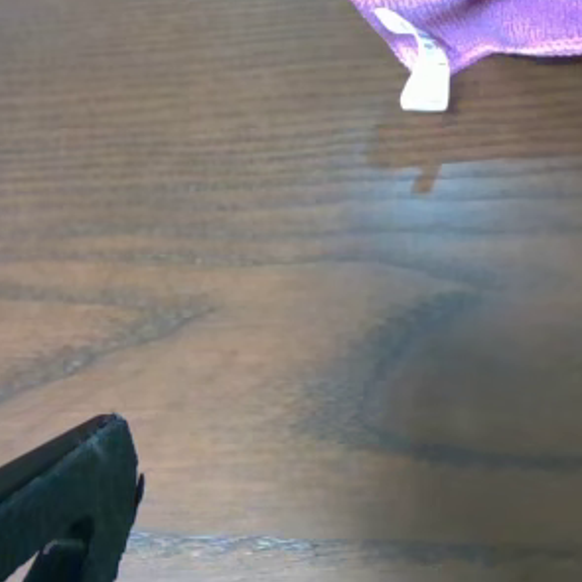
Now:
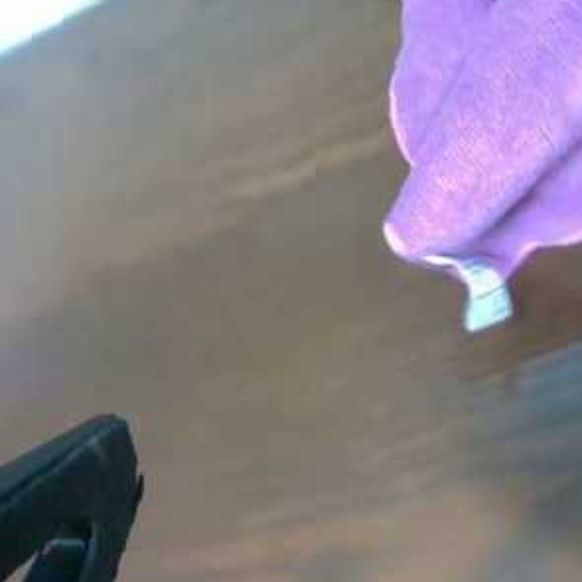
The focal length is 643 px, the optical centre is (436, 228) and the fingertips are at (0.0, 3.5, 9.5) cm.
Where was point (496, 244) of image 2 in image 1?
[451, 32]
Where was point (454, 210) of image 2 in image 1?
out of view
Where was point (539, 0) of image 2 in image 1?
out of view
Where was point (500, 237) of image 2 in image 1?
[457, 26]
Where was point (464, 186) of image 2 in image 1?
out of view
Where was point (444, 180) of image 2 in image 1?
out of view
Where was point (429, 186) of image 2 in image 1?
out of view
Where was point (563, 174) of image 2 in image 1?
out of view
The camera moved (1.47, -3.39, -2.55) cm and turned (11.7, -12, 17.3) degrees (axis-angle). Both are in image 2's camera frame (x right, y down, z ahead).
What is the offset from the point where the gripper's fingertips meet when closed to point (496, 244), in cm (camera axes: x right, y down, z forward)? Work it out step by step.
In image 1: (451, 32)
Lens distortion: small
Corrected for the turn = (451, 32) rotated by (-11.7, 12, -17.3) degrees = (544, 149)
Disparity in y = 149 - 244 = -95 px
Pixels from centre = 149 - 228 = -79 px
Depth = (focal length * move down - pixels from centre * move ahead) / disparity = (643 * (-3.39) - (-79) * (-2.55)) / (-95) = (-2179.77 - 201.45) / (-95) = -2381.22 / (-95) = 25.1 cm
Right of the camera = (x - centre x) * depth / focal length = (496 - 436) * 25.1 / 643 = 2.3 cm
Down from the camera = (y - centre y) * depth / focal length = (244 - 228) * 25.1 / 643 = 0.6 cm
Offset = (right, down, depth) - fingertips = (2.3, 0.6, 25.1) - (0.0, 3.5, 9.5) = (2.3, -2.9, 15.6) cm
Between the fingers? no
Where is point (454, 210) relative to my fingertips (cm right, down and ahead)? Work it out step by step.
In image 1: out of view, so can't triangulate
Estimated depth ~ 21.8 cm
Right of the camera = (x - centre x) * depth / focal length = (454 - 436) * 21.8 / 643 = 0.6 cm
Down from the camera = (y - centre y) * depth / focal length = (210 - 228) * 21.8 / 643 = -0.6 cm
Offset = (right, down, depth) - fingertips = (0.6, -0.6, 21.8) - (0.0, 3.5, 9.5) = (0.6, -4.1, 12.3) cm
Between the fingers? no
